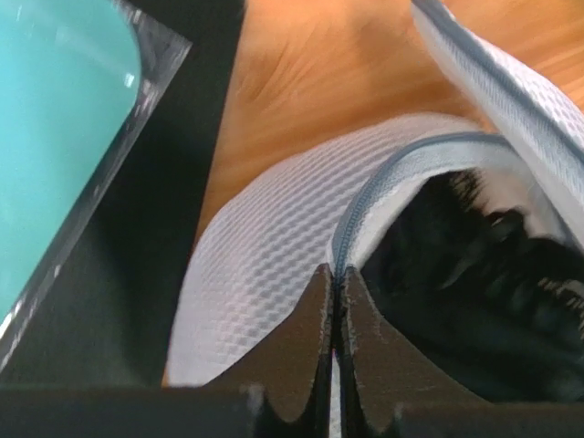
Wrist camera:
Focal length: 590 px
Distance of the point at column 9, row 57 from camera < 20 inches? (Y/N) Y.
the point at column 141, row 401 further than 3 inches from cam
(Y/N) N.
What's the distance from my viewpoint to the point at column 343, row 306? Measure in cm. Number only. 11.5
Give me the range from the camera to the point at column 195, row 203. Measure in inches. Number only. 9.6
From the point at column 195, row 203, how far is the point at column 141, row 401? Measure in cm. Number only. 21.4
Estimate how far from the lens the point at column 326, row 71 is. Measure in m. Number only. 0.268
